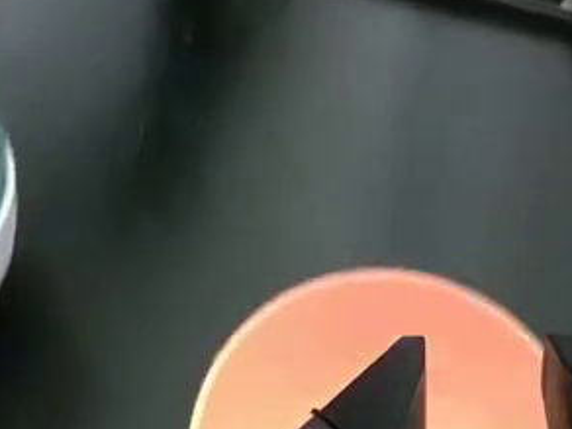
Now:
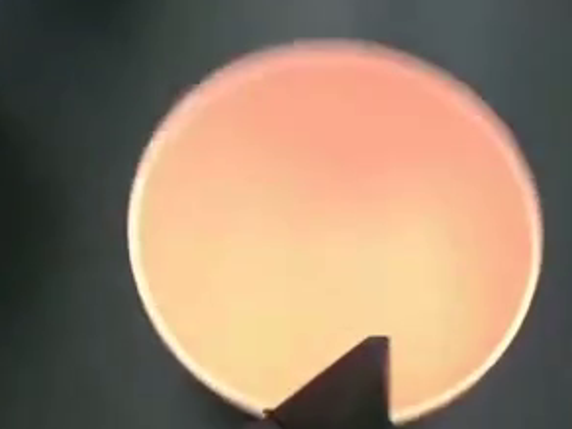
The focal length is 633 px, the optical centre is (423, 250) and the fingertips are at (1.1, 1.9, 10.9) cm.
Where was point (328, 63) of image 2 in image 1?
[378, 279]
